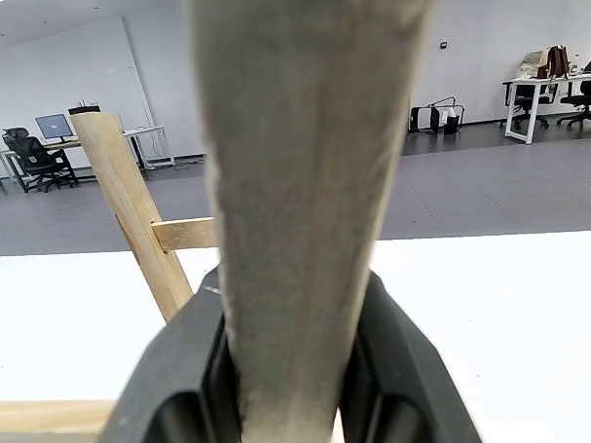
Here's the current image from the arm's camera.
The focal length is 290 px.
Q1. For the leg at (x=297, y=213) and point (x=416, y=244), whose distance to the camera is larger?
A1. point (x=416, y=244)

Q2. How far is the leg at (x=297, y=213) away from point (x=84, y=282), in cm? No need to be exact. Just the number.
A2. 51

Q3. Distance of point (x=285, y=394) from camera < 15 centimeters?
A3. yes

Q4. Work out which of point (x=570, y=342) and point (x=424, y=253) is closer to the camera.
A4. point (x=570, y=342)

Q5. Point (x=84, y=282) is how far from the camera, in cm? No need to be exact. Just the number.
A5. 44

